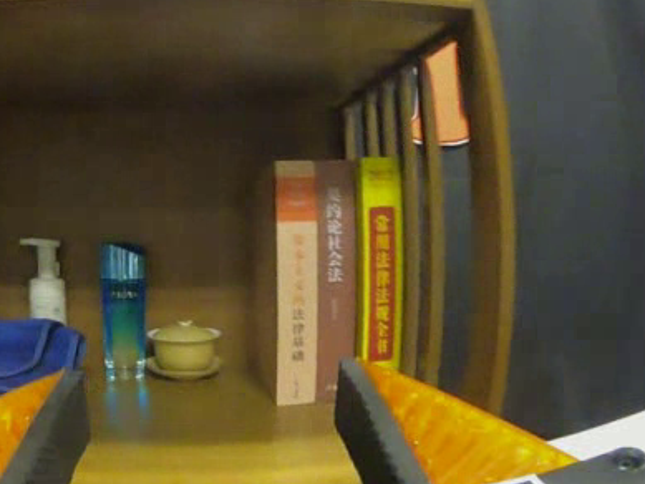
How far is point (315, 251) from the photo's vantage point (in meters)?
0.533

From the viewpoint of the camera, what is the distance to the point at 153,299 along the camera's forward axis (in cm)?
66.1

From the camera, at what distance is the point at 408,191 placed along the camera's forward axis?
0.523m

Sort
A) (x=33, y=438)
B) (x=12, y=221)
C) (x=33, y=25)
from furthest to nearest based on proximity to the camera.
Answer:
(x=12, y=221)
(x=33, y=25)
(x=33, y=438)

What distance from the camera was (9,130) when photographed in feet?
1.983

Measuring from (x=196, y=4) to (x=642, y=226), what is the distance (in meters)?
1.331

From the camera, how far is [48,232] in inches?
24.59

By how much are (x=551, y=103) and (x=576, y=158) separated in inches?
6.50

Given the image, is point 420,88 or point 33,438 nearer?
point 33,438

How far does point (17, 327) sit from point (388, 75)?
49.4cm

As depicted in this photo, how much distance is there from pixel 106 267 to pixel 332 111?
14.70 inches

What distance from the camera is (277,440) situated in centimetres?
45.5

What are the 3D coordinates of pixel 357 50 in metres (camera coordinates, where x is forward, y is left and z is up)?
(0.470, -0.037, 0.198)

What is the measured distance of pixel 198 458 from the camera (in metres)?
0.408

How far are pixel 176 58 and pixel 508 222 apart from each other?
332 mm

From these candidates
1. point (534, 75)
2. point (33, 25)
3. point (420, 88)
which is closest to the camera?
point (33, 25)

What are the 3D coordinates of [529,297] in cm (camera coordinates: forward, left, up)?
(122.7, -49.7, -16.3)

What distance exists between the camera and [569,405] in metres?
1.281

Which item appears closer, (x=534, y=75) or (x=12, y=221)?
(x=12, y=221)

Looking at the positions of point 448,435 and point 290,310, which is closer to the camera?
point 448,435

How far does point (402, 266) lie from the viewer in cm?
53.4

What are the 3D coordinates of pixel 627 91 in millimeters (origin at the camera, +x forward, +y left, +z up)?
(1276, -867, 417)

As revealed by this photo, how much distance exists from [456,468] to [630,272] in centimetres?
143.6
